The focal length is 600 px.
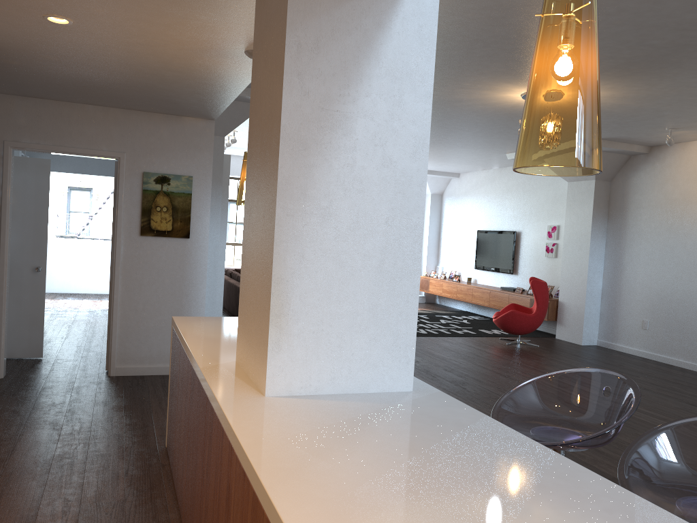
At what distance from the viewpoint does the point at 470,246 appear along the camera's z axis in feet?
42.4

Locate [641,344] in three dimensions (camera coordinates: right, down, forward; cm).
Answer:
(418, 118, 861)

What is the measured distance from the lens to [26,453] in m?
3.71

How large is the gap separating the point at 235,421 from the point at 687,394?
610 centimetres

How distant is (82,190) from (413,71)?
26.9 metres

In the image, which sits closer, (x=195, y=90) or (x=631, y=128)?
(x=195, y=90)

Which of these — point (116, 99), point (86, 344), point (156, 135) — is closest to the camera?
point (116, 99)

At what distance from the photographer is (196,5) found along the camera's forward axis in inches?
112

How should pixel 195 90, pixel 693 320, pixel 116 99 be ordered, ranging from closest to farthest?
pixel 195 90 < pixel 116 99 < pixel 693 320

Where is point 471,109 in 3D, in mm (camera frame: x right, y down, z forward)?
(1406, -1741, 6909)

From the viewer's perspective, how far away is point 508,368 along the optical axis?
7.23 m

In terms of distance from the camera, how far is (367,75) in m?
2.26

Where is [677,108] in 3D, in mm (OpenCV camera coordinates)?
(3417, -1586, 6267)

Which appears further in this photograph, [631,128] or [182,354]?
[631,128]

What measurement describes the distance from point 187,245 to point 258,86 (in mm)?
3590

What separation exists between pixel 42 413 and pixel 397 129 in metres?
3.68

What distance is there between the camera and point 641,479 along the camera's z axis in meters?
1.74

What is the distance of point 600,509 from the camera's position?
1.42 meters

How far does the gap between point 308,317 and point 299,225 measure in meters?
0.34

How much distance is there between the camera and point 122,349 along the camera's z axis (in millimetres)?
5729

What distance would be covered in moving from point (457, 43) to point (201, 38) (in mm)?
2160

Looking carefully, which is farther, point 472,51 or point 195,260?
point 195,260

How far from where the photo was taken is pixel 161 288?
5816 mm
